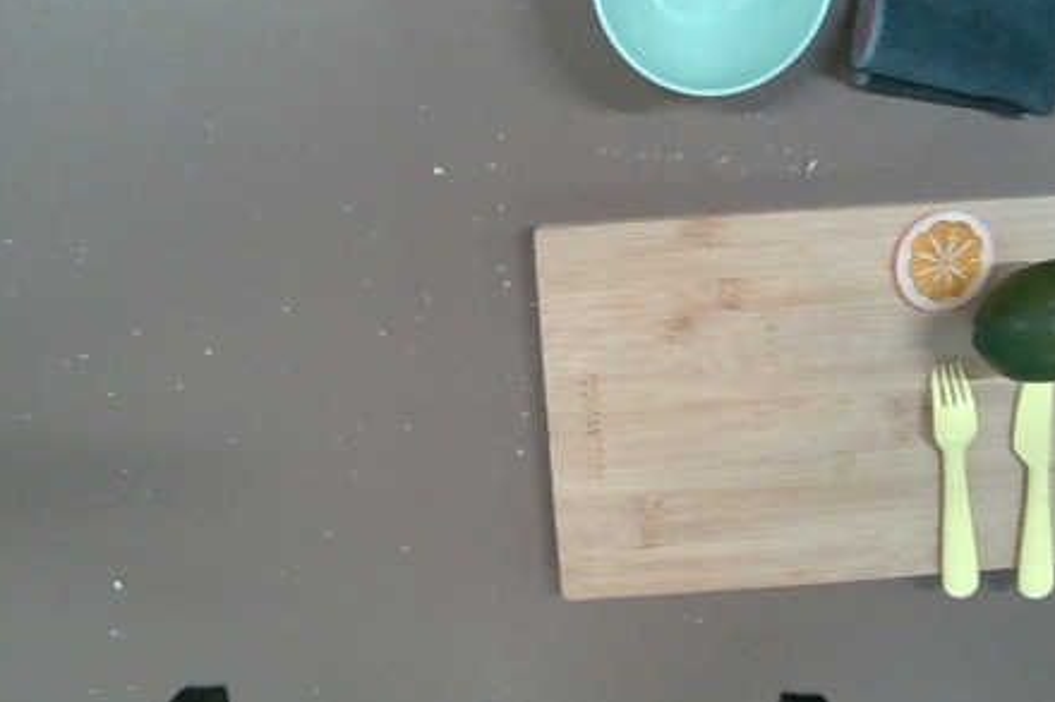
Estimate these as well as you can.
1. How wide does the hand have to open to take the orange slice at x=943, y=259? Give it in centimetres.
5.6 centimetres.
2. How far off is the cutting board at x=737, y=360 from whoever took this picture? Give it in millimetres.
545 millimetres.
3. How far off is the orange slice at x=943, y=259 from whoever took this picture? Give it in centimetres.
52.6 centimetres.
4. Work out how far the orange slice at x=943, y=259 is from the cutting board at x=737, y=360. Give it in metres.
0.129 metres.
